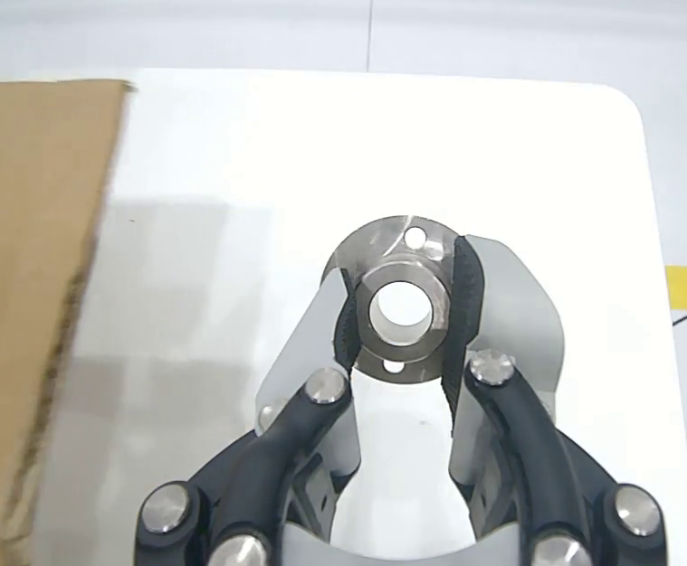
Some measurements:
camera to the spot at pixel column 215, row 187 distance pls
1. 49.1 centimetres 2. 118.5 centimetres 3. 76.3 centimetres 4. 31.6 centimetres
4
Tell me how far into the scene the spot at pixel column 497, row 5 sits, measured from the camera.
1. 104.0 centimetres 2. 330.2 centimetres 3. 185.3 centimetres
1
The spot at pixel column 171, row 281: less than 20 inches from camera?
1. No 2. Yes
2
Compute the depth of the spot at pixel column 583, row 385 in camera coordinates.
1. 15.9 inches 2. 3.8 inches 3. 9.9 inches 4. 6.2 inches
3
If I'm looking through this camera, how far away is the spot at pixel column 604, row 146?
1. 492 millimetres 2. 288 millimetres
2
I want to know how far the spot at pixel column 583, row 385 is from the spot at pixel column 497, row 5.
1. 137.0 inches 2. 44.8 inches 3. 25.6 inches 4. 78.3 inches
2
